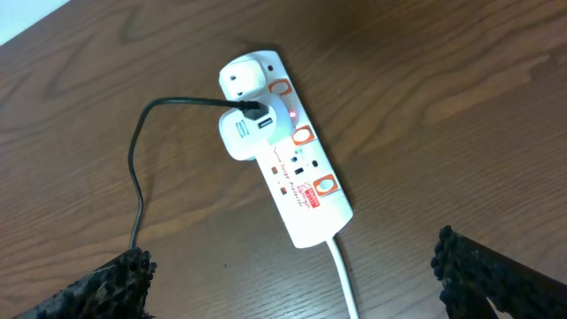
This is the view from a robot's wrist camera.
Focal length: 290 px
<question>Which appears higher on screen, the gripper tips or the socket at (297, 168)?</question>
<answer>the socket at (297, 168)</answer>
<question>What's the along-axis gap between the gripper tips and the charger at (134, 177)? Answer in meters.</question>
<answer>0.232 meters</answer>
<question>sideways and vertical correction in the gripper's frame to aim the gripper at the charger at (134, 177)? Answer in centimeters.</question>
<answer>left: 17.9 centimeters / down: 9.4 centimeters</answer>
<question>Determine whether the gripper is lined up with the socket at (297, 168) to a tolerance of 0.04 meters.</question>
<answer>nope</answer>
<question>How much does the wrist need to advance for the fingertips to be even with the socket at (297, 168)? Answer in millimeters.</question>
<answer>183 millimeters</answer>
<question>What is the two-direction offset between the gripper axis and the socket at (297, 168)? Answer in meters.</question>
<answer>right: 0.015 meters / down: 0.056 meters</answer>
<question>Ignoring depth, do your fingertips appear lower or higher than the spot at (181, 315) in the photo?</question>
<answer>higher</answer>
